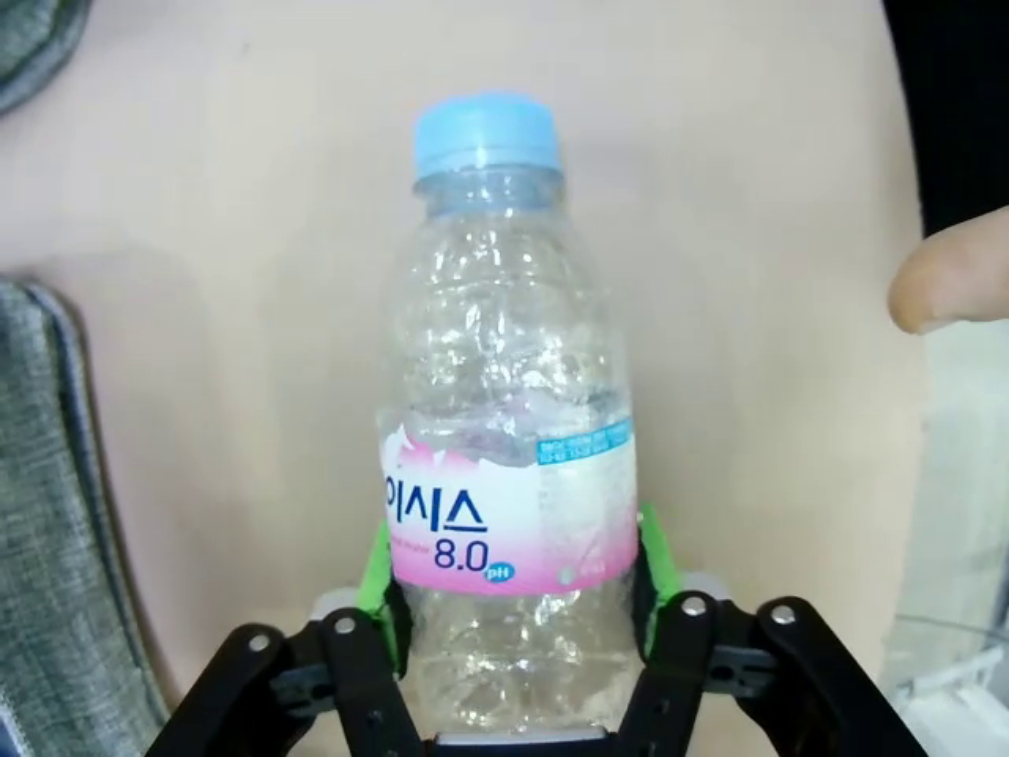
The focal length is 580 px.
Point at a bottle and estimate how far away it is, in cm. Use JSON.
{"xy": [506, 426], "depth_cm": 10.0}
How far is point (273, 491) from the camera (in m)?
0.161
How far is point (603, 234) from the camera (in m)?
0.147
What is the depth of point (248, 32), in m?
0.142
